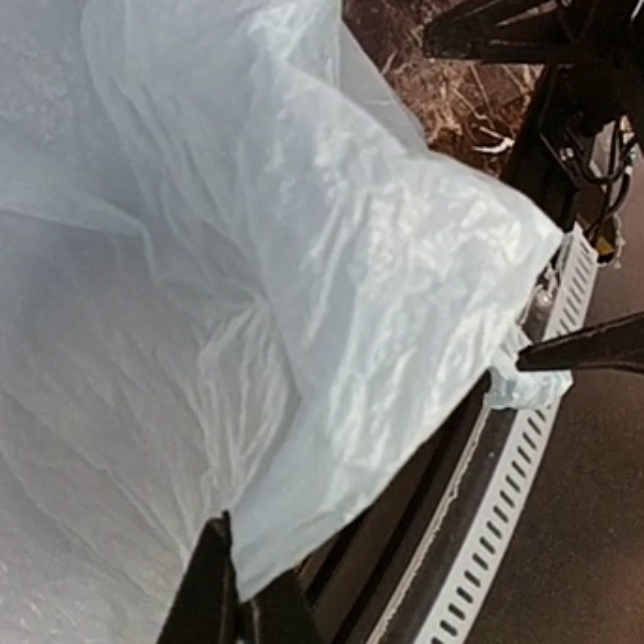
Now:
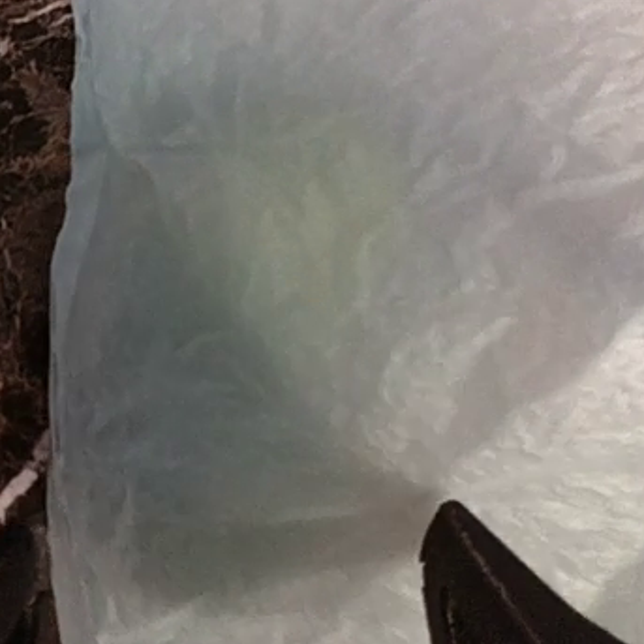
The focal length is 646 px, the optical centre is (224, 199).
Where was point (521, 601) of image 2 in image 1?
on the gripper
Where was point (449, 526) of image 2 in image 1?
on the gripper
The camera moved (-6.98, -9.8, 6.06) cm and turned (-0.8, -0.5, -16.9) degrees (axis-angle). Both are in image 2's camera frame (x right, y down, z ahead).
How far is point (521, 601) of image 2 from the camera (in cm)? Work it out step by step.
In image 1: it moves with the camera, so can't triangulate
Estimated depth ≈ 6.1 cm
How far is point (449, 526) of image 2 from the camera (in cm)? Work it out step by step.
In image 1: it moves with the camera, so can't triangulate
Estimated depth ≈ 8.2 cm
